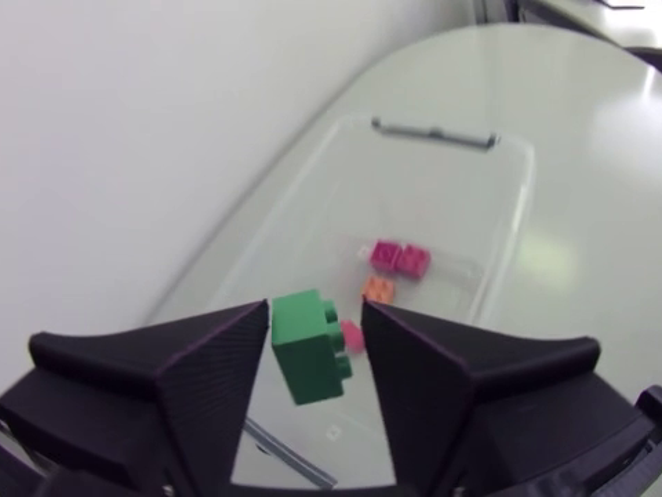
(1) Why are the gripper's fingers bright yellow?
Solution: They aren't; they're black.
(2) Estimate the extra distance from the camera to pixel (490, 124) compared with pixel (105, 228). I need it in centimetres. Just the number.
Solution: 6.3
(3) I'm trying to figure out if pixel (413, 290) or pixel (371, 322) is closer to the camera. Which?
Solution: pixel (371, 322)
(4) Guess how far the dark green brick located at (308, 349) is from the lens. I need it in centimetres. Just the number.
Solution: 10.2
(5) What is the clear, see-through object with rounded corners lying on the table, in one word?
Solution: Container
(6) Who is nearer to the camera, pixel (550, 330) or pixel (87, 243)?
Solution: pixel (550, 330)
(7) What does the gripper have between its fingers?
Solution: A green toy brick
